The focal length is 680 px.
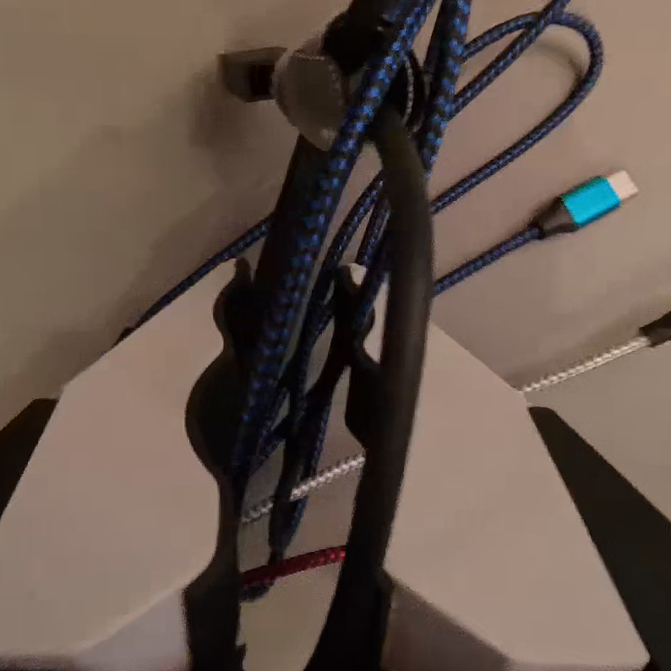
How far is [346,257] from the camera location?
7.14 inches

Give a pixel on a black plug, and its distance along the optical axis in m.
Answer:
(250, 72), 0.165 m

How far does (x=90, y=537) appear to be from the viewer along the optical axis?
0.073 meters

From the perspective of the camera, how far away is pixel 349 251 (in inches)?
7.16

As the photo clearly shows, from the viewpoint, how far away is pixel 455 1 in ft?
0.353

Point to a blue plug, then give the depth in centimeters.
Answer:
[592, 204], 17.9 centimeters

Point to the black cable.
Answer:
(404, 318)

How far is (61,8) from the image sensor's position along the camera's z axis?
0.176 meters
